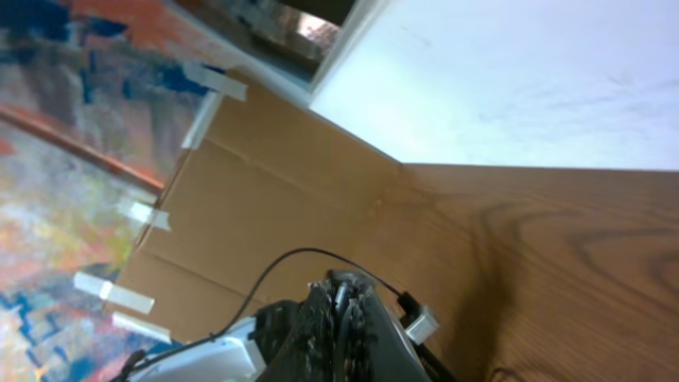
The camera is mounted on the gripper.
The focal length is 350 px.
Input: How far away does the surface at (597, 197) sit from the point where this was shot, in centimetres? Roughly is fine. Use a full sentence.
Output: The estimated depth of the surface at (597, 197) from the camera is 43 cm.
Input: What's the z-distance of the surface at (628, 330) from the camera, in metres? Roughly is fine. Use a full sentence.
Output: Looking through the camera, the surface at (628, 330) is about 0.33 m away.
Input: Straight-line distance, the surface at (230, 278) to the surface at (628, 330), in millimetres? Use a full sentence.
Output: Going straight from the surface at (230, 278) to the surface at (628, 330) covers 982 mm.
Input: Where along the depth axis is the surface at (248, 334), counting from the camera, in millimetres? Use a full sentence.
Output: The camera sees the surface at (248, 334) at a depth of 459 mm.
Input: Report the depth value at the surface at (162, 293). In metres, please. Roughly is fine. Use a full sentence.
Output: In camera coordinates, the surface at (162, 293) has a depth of 1.06 m.
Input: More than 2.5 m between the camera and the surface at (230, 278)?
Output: no
